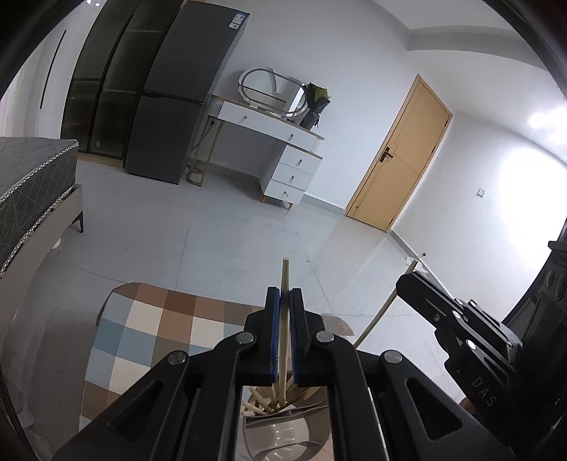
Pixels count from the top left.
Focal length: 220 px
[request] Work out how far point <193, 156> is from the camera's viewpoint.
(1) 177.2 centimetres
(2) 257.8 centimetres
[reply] 1
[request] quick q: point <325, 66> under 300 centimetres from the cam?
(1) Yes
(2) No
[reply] 1
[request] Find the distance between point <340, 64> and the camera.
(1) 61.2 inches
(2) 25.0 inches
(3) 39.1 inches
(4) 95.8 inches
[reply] 1
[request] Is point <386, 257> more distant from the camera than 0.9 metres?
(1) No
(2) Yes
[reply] 2
